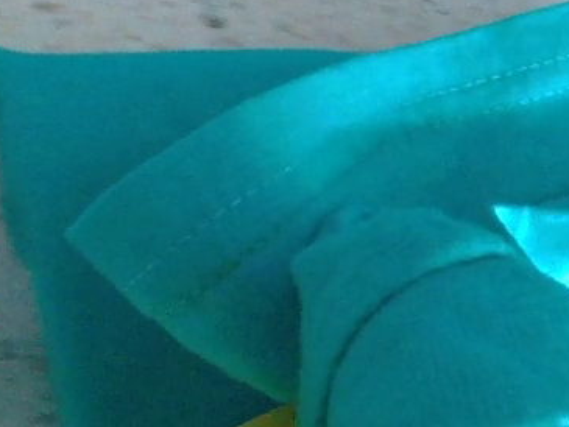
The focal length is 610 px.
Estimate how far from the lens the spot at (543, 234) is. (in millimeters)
92

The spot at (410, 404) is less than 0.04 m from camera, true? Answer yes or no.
No.

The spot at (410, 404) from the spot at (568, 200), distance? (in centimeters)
6.5

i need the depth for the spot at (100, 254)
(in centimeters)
9.6

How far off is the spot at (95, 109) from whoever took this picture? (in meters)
0.128

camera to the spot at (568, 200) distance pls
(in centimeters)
10.4

